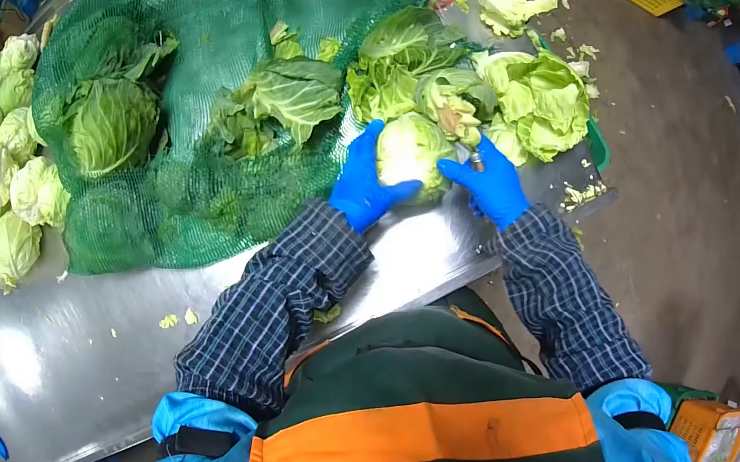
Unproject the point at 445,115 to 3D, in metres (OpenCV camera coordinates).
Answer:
(0.090, -0.146, 0.428)

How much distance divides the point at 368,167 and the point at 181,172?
0.915 feet

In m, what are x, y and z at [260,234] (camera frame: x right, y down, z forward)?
(-0.162, 0.004, 0.519)

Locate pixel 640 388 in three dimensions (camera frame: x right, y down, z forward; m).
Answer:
(0.242, 0.139, 0.236)

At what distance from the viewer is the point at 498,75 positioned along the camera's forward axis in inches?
19.53

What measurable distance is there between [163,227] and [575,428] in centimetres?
56.5

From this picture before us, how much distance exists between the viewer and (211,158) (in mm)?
482

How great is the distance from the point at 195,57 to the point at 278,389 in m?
0.56

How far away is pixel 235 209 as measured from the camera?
0.51 metres

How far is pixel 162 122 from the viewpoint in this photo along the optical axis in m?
0.56

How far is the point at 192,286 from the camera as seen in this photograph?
1.828 feet

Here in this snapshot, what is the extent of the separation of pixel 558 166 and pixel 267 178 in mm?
476

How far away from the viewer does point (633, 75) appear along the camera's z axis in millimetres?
1368

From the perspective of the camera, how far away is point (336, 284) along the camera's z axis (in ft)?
1.24

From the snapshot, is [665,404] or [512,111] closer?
[665,404]

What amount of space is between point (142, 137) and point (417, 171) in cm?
44.7

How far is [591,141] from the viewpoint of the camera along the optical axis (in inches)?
42.11

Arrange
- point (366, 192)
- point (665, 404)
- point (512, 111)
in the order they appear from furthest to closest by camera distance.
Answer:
point (512, 111) → point (366, 192) → point (665, 404)

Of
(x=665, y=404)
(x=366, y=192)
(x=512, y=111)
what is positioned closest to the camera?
(x=665, y=404)

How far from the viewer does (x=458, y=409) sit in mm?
203

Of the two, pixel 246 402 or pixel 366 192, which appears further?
pixel 366 192

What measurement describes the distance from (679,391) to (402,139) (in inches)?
69.70
